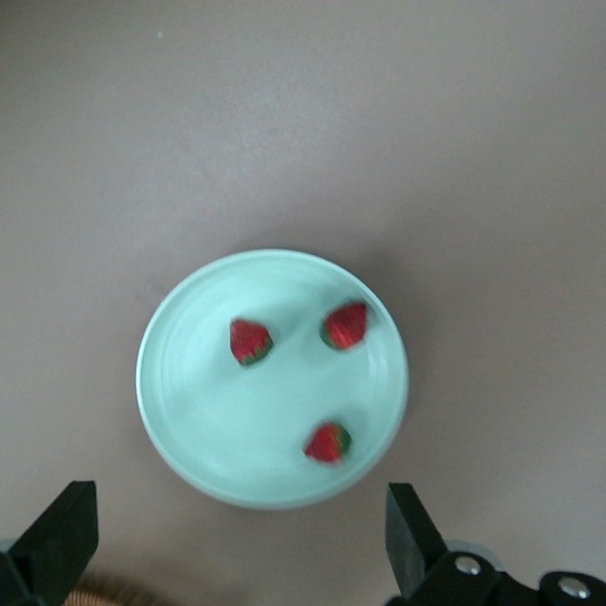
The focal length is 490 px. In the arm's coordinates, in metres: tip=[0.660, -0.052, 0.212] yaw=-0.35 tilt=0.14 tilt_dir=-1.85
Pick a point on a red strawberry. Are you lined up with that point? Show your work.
Red strawberry: at (251, 341)
Where the gripper would land: (256, 334)
Error right in the picture ≈ -0.003 m
Error up in the picture ≈ -0.003 m
Picture right, in the arm's axes = (cos(yaw), sin(yaw)) = (cos(-0.35), sin(-0.35)) = (0.939, -0.343)
Picture up, in the arm's axes = (-sin(yaw), cos(yaw)) = (0.343, 0.939)
Move = error right · picture right + error up · picture up = -0.003 · (0.939, -0.343) + (-0.003) · (0.343, 0.939) = (-0.004, -0.002) m
Goal = tip + move = (0.660, -0.052) + (-0.004, -0.002) = (0.656, -0.054) m
Length of the move = √((-0.004)² + (-0.002)²) = 0.004 m
Lined up (within 0.02 m)? 0.004 < 0.02, so yes
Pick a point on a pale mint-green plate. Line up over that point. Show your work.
Pale mint-green plate: at (229, 426)
Where the gripper would land: (256, 334)
Error right in the picture ≈ -0.024 m
Error up in the picture ≈ -0.078 m
Picture right, in the arm's axes = (cos(yaw), sin(yaw)) = (cos(-0.35), sin(-0.35)) = (0.939, -0.343)
Picture up, in the arm's axes = (-sin(yaw), cos(yaw)) = (0.343, 0.939)
Move = error right · picture right + error up · picture up = -0.024 · (0.939, -0.343) + (-0.078) · (0.343, 0.939) = (-0.049, -0.065) m
Goal = tip + move = (0.660, -0.052) + (-0.049, -0.065) = (0.611, -0.117) m
Length of the move = √((-0.049)² + (-0.065)²) = 0.081 m
Lined up already (within 0.02 m)? 0.081 ≥ 0.02, so no
